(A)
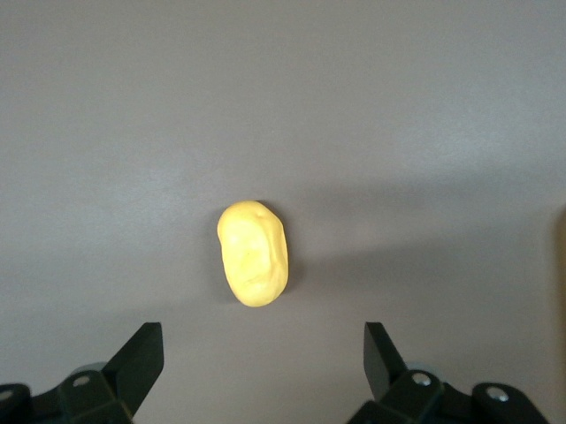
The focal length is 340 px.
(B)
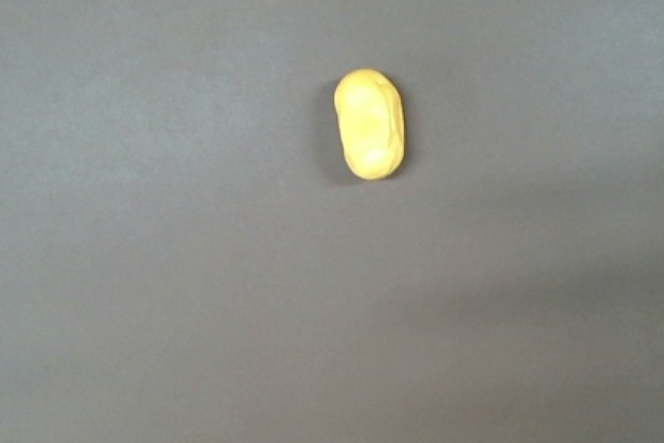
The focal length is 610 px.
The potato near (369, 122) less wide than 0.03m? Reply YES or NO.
NO.
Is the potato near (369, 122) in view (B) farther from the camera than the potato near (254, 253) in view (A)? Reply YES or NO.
YES.
